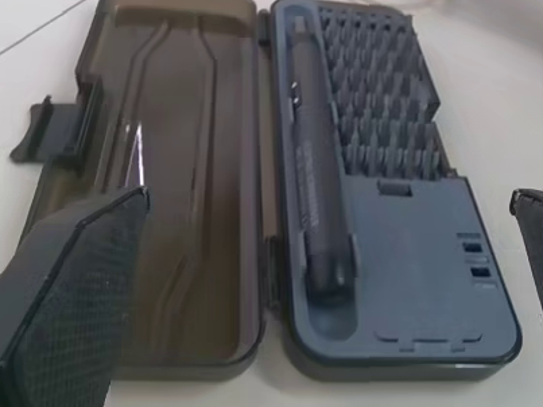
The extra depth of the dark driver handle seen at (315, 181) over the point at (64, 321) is 12.5 centimetres.
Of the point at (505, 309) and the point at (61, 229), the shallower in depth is the point at (61, 229).
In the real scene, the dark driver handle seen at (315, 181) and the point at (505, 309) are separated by 7.8 centimetres, point to point.
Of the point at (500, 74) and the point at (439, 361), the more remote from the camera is the point at (500, 74).
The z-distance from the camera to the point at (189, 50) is 26.2 centimetres.
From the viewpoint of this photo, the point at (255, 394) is 17.0 centimetres away.
